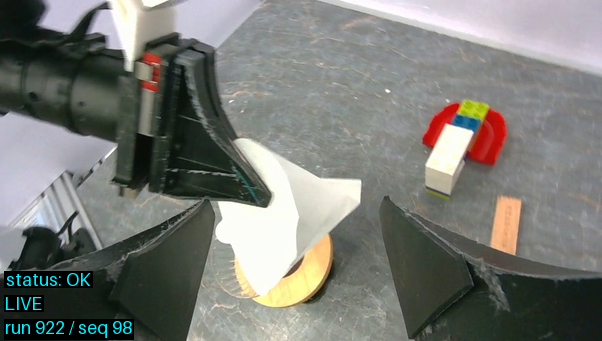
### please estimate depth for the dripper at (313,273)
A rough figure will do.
around 33 centimeters

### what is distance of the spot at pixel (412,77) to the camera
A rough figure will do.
around 52 centimeters

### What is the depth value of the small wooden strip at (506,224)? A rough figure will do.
around 36 centimeters

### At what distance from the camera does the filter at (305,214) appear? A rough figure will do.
around 20 centimeters

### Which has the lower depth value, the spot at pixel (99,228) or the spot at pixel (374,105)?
the spot at pixel (374,105)

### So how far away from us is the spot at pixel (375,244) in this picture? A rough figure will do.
around 42 centimeters

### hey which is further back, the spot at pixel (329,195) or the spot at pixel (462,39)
the spot at pixel (462,39)

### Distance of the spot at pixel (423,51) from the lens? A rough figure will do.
around 54 centimeters

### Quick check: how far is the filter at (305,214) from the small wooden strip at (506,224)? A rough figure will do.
around 29 centimeters

